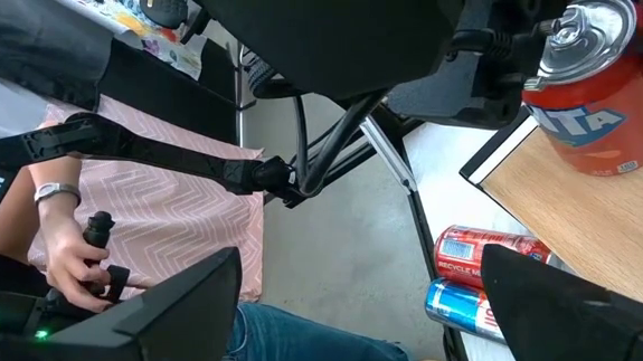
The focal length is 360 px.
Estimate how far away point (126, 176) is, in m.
1.703
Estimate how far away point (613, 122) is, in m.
0.201
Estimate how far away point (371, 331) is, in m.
1.481
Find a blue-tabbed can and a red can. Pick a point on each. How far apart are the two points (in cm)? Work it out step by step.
Blue-tabbed can: at (457, 306), depth ≈ 39.7 cm
Red can: at (462, 240), depth ≈ 40.2 cm
Offset across the image ≈ 7.2 cm
Depth offset = 40.2 − 39.7 = 0.5 cm
Total distance = √(offset across the image² + depth offset²) = √(7.2² + 0.5²) = 7.2 cm
